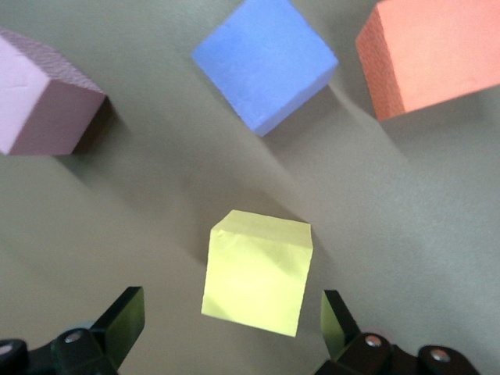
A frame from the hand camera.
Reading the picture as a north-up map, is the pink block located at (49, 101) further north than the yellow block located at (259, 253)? yes
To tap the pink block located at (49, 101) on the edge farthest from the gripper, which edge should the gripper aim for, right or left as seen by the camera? left
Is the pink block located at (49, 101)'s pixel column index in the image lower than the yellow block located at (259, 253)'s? yes
